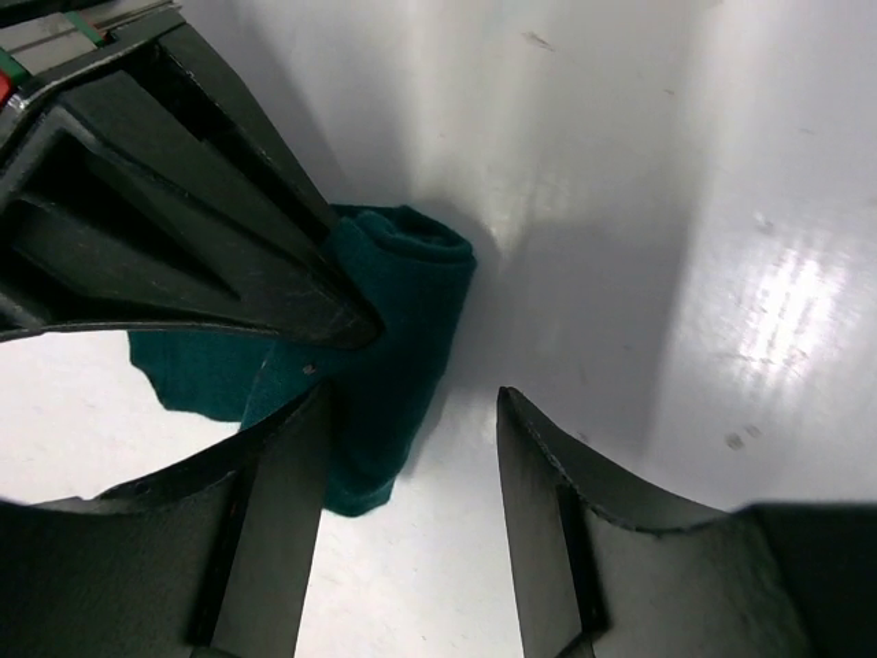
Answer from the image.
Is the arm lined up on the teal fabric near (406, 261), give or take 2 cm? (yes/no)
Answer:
no
